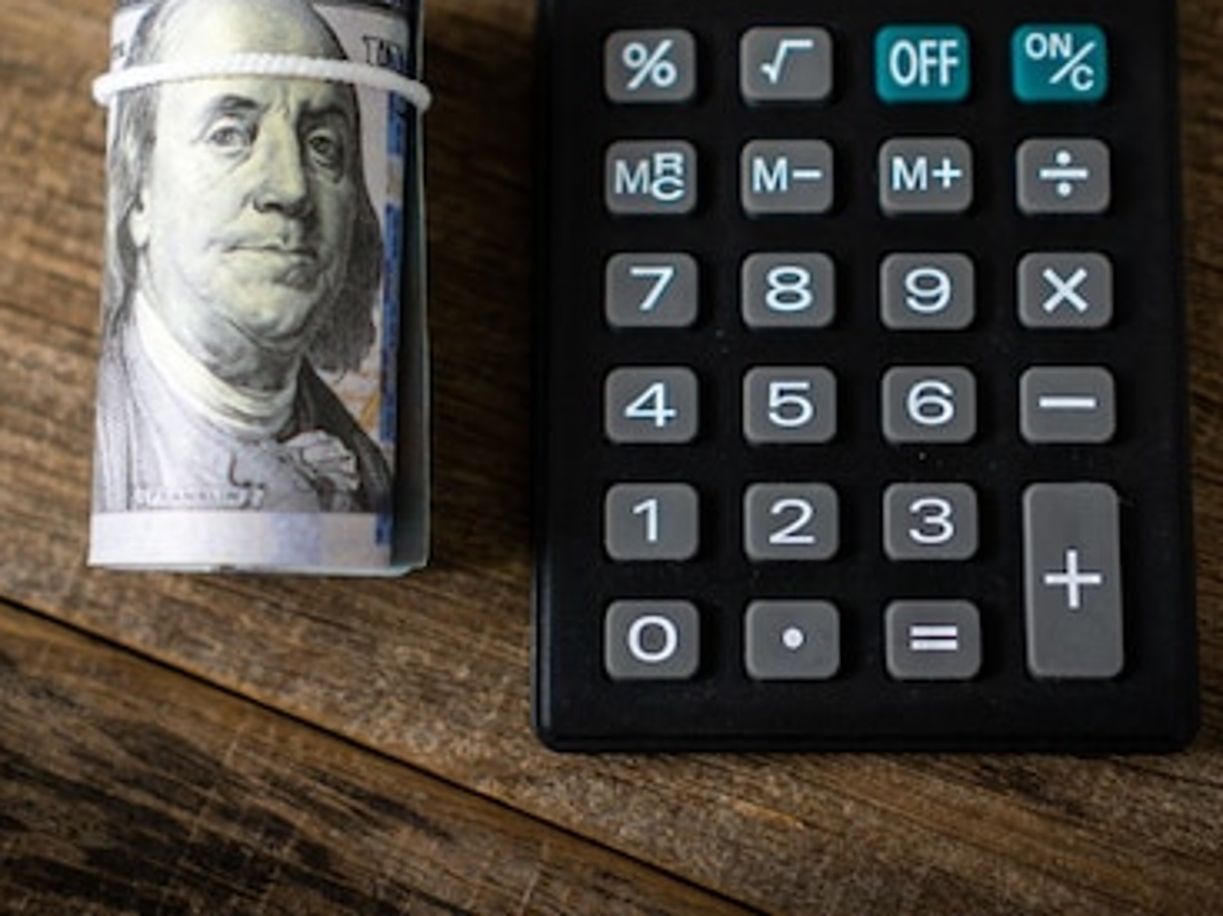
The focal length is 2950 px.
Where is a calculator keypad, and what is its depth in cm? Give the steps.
Pixel: (904, 391)
Opposite edges: (831, 31), (891, 677)
Size in the image = √((891 − 831)² + (677 − 31)²) = 649 px
Physical size ≈ 6.8 cm
Distance = focal length × physical size ÷ size in the image = 2950 × 6.8 ÷ 649 = 30.9 cm
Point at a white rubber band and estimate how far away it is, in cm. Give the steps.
Pixel: (261, 68)
Opposite edges: (101, 74), (431, 94)
Size in the image = √((431 − 101)² + (94 − 74)²) = 331 px
Physical size ≈ 3.4 cm
Distance = focal length × physical size ÷ size in the image = 2950 × 3.4 ÷ 331 = 30.3 cm
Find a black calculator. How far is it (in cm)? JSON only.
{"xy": [864, 224], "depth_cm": 31.3}
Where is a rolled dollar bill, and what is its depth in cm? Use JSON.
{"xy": [261, 258], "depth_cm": 29.9}
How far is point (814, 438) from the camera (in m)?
0.308
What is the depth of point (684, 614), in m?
0.307
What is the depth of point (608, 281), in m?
0.312
